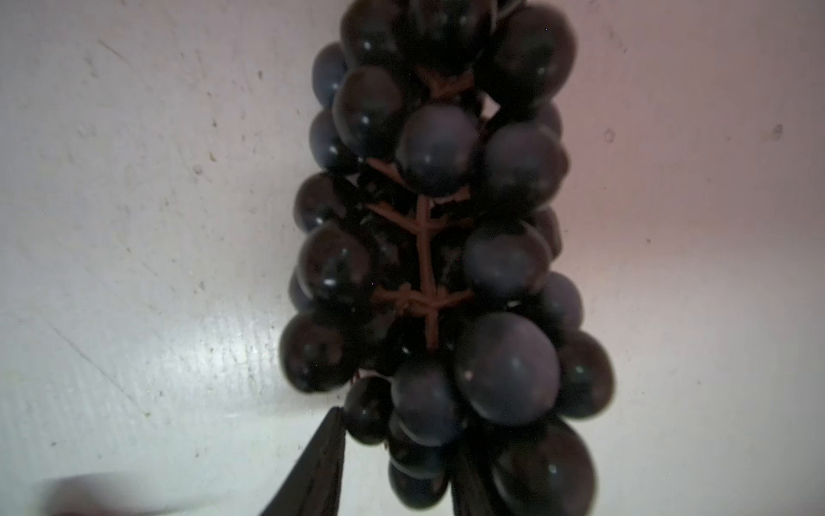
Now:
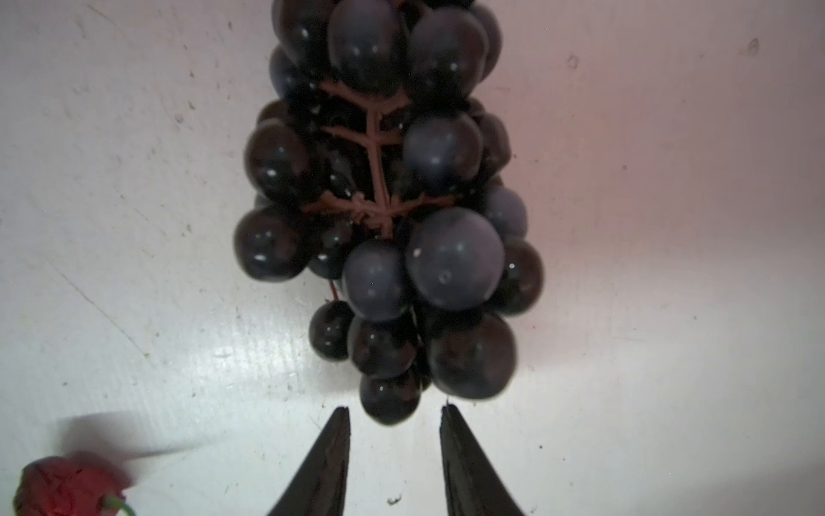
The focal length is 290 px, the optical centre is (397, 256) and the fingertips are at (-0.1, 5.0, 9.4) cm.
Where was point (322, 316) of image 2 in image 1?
[357, 397]
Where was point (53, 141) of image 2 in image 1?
[52, 187]
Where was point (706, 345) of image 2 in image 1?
[707, 408]
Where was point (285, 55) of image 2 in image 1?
[336, 130]
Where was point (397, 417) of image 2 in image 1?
[423, 504]
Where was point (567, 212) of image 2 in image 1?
[590, 280]
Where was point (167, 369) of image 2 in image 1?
[169, 429]
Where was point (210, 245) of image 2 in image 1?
[224, 304]
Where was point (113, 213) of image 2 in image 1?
[118, 266]
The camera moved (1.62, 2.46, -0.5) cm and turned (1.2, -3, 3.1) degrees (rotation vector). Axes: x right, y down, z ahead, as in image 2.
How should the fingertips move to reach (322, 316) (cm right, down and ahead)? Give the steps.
Match in image 1: (357, 397)
Lens distortion: small
Without the rotation = (357, 397) rotated by (-1.2, 3, -3.1) degrees = (380, 405)
Shift in y = 405 - 316 = 89 px
Pixels from centre = 405 - 256 = 149 px
Depth = (focal length * move down - pixels from centre * move ahead) / shift = (290 * 2.46 - 149 * (-0.5)) / 89 = (713.4 - (-74.5)) / 89 = 787.9 / 89 = 8.9 cm
Right of the camera = (x - centre x) * depth / focal length = (322 - 397) * 8.9 / 290 = -2.3 cm
Down from the camera = (y - centre y) * depth / focal length = (316 - 256) * 8.9 / 290 = 1.8 cm
From the fingertips = (right, down, depth) - fingertips = (-2.3, 1.8, 8.9) - (-0.1, 5.0, 9.4) = (-2.2, -3.2, -0.5) cm
Would the fingertips close on that exact spot? no
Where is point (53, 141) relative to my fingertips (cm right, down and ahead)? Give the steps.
Match in image 1: (52, 187)
Lens distortion: small
Without the rotation = (52, 187) rotated by (-1.2, 3, -3.1) degrees = (85, 214)
Shift in y = 214 - 141 = 73 px
Pixels from centre = 214 - 256 = -42 px
Depth = (focal length * move down - pixels from centre * move ahead) / shift = (290 * 2.46 - (-42) * (-0.5)) / 73 = (713.4 - 21) / 73 = 692.4 / 73 = 9.5 cm
Right of the camera ≈ -11.3 cm
Down from the camera ≈ -3.6 cm
From the fingertips = (right, down, depth) - fingertips = (-11.3, -3.6, 9.5) - (-0.1, 5.0, 9.4) = (-11.2, -8.6, 0.1) cm
Would the fingertips close on that exact spot? no
